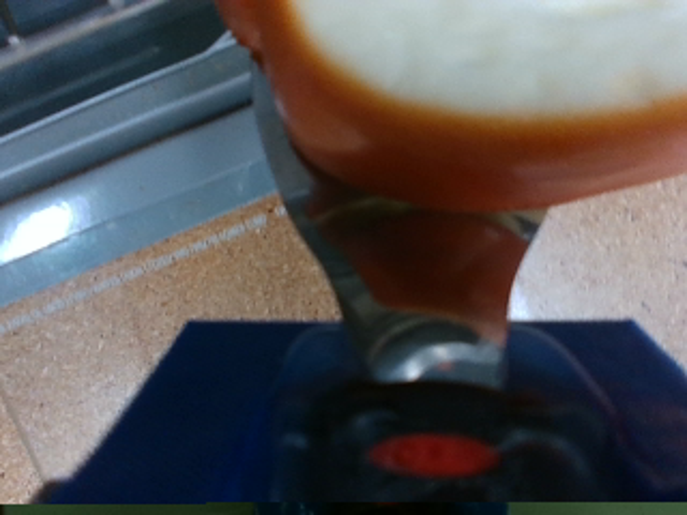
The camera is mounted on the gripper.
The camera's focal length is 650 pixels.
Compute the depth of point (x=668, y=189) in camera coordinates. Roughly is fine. Around 24 centimeters.
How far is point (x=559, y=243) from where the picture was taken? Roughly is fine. Around 24 centimeters.
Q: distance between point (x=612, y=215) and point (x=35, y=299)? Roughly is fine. Around 21 centimeters.
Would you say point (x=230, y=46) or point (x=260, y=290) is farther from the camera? Point (x=260, y=290).
